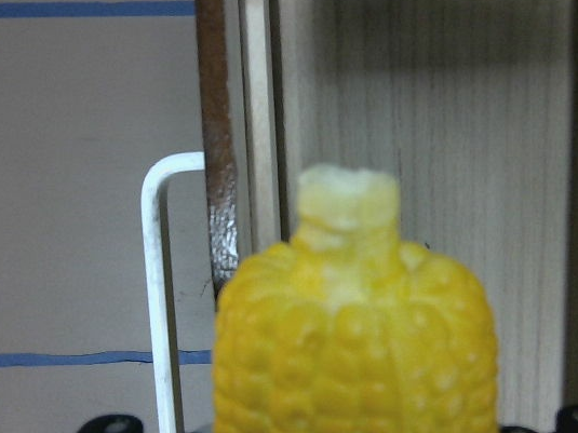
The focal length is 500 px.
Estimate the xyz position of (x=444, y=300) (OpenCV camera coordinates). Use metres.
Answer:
(0.035, 0.019, 0.111)

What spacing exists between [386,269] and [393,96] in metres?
0.143

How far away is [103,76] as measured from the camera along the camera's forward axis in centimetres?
34.4

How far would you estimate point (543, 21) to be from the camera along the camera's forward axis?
228 millimetres

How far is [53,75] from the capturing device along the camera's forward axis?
1.125ft

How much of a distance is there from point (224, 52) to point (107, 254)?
240 mm

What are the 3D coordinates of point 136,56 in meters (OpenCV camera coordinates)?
(-0.104, -0.109, 0.342)

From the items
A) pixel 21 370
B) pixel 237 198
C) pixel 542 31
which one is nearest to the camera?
pixel 237 198

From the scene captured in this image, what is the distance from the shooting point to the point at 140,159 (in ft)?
1.151

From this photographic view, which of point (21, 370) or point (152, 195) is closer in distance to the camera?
point (152, 195)

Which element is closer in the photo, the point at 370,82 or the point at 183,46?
the point at 370,82

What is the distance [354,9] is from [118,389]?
30.4 centimetres

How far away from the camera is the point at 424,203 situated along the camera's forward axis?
0.244m

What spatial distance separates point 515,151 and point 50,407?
0.355m

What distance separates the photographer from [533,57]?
0.759 ft

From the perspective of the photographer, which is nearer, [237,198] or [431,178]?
[237,198]

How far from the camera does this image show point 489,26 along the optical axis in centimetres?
23.0

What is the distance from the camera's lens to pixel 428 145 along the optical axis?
0.240m

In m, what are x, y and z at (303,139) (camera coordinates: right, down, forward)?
(0.007, -0.036, 0.234)

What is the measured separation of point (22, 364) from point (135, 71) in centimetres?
22.4

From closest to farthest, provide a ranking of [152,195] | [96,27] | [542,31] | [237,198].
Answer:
[237,198]
[152,195]
[542,31]
[96,27]

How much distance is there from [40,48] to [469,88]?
280 millimetres

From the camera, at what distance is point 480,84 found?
235 millimetres
